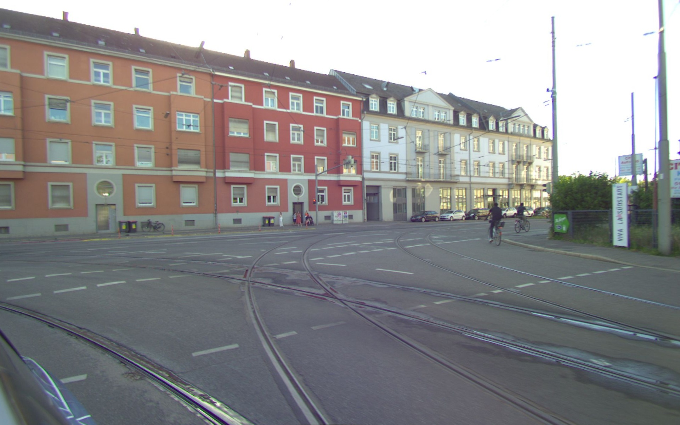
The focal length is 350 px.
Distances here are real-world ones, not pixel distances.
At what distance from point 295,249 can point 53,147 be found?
26841mm

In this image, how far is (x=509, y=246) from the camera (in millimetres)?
12729

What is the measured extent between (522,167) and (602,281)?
206 feet

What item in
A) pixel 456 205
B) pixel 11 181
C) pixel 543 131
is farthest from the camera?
pixel 543 131

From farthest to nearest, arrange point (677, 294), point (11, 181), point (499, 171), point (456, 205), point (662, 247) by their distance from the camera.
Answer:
point (499, 171) > point (456, 205) > point (11, 181) > point (662, 247) > point (677, 294)

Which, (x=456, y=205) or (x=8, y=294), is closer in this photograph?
(x=8, y=294)

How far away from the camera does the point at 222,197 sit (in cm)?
3505

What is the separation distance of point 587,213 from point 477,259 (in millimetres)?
8437

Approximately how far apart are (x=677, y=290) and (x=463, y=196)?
5048 cm

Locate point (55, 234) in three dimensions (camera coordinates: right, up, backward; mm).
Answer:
(-22282, -1809, -28165)

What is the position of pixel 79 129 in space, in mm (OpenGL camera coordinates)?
(-20956, 6528, -29067)

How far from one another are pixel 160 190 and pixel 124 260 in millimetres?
22916

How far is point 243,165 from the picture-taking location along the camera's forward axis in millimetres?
35716

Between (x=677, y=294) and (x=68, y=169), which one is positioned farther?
(x=68, y=169)

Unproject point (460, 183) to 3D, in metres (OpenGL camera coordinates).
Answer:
(19.08, 4.00, -53.50)

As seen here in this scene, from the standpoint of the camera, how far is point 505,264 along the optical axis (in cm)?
863

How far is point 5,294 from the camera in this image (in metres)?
6.74

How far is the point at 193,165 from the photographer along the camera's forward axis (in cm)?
3324

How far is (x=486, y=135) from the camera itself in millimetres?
56810

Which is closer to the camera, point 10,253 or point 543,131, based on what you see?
point 10,253

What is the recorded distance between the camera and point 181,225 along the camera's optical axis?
108ft

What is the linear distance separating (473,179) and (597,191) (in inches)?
1678

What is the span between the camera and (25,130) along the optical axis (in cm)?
2729
